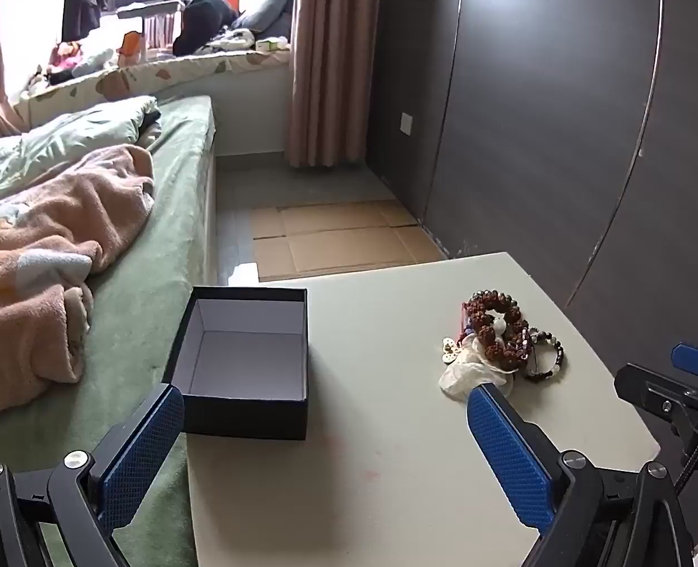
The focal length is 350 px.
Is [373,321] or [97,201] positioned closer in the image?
[373,321]

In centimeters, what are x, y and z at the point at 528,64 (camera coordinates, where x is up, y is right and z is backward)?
(57.9, 49.1, -69.5)

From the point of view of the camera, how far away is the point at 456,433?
10.46 inches

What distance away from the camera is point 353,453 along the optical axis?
24.6 cm

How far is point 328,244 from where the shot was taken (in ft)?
4.132

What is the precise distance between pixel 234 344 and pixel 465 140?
1.028m

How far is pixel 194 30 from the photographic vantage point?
1356 millimetres

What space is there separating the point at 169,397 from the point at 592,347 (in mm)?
864

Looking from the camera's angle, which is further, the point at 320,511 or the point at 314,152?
the point at 314,152

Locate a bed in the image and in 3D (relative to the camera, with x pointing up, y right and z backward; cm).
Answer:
(153, 289), at (-0.6, -23.0, -36.0)

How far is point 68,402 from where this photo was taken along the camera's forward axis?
227 millimetres

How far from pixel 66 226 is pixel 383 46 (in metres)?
1.632

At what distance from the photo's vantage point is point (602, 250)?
2.038 feet

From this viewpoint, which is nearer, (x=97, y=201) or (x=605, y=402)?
(x=605, y=402)

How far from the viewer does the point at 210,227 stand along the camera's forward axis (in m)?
0.861

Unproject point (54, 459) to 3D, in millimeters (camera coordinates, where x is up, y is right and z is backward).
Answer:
(-151, -246, -183)

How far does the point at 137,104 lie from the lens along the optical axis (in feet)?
2.419

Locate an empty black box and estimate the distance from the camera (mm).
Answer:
[245, 362], 298 mm

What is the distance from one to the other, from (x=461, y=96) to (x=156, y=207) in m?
0.995
